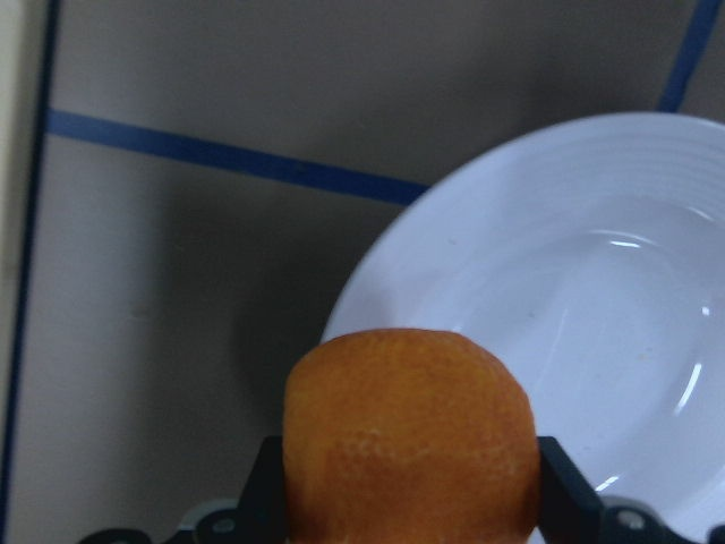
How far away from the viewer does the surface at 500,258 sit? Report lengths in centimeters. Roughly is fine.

20

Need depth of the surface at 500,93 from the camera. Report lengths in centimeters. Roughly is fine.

20

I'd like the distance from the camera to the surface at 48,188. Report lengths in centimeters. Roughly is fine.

20

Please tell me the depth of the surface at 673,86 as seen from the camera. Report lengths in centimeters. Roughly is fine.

21

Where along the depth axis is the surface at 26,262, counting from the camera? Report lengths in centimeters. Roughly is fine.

21

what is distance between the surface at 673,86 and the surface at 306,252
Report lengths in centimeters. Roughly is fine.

16

